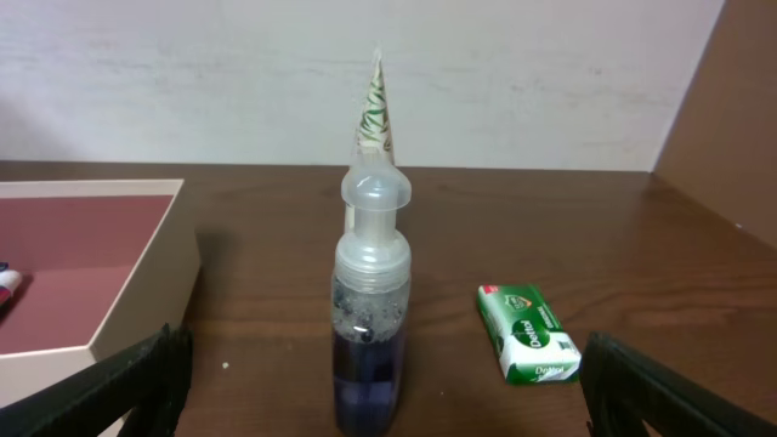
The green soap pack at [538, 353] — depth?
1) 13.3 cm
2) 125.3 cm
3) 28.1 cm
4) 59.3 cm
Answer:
3
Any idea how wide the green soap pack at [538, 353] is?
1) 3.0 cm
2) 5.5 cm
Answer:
2
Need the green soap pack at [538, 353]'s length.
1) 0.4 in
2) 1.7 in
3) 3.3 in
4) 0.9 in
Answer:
3
